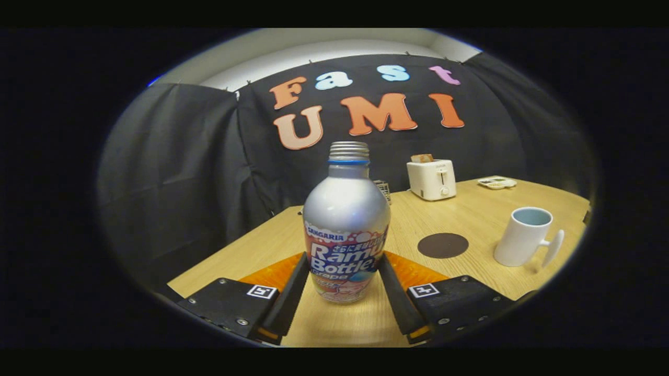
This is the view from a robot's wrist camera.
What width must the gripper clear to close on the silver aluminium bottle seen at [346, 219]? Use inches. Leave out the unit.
2.3
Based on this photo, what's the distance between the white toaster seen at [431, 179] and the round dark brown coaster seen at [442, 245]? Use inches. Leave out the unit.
13.1
